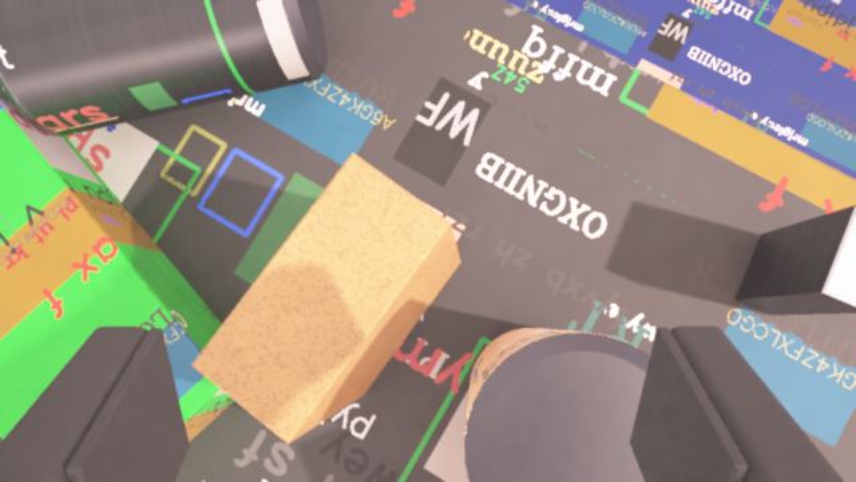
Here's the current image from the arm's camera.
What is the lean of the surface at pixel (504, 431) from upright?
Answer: About 90°
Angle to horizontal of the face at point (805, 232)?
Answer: About 90°
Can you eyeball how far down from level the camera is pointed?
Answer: About 81°
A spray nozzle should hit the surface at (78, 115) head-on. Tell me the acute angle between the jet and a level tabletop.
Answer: About 11°
